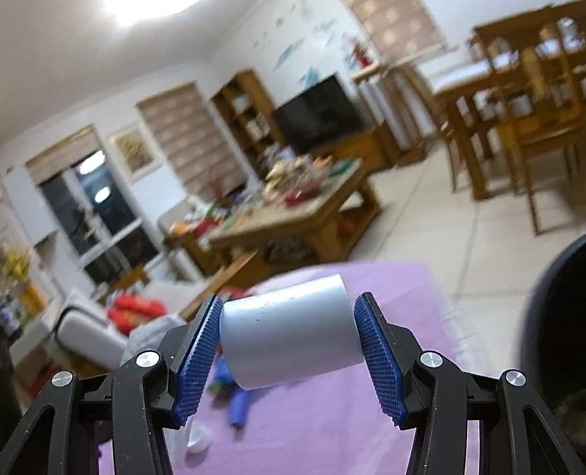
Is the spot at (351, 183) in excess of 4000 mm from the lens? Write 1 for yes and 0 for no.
0
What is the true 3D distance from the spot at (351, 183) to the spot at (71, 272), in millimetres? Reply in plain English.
The 3D distance between the spot at (351, 183) and the spot at (71, 272) comes to 3305 mm.
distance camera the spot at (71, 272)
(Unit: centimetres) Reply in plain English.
Seen from the camera, the spot at (71, 272) lies at a depth of 294.5 cm.
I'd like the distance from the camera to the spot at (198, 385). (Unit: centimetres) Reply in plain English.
From the viewpoint of this photo, the spot at (198, 385) is 8.1 cm away.
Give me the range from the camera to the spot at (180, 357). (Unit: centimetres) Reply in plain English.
The camera is separated from the spot at (180, 357) by 7.8 cm.
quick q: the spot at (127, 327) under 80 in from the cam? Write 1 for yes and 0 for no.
1
